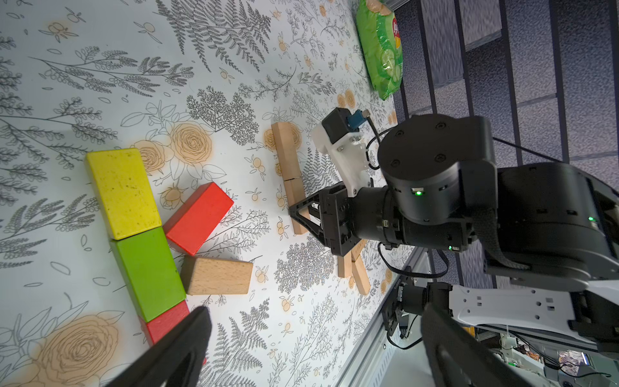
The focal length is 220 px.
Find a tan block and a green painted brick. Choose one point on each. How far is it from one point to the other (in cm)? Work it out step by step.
Tan block: at (209, 276), depth ≈ 19.6 cm
Green painted brick: at (142, 254), depth ≈ 16.2 cm
Gap in the image plane ≈ 4.3 cm
Depth gap = 19.6 − 16.2 = 3.4 cm
Straight-line distance = √(gap in the image plane² + depth gap²) = √(4.3² + 3.4²) = 5.5 cm
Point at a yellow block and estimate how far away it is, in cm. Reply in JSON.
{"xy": [114, 168], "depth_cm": 15.4}
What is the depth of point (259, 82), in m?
0.294
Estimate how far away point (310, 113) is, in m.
0.369
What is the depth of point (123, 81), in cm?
18.5
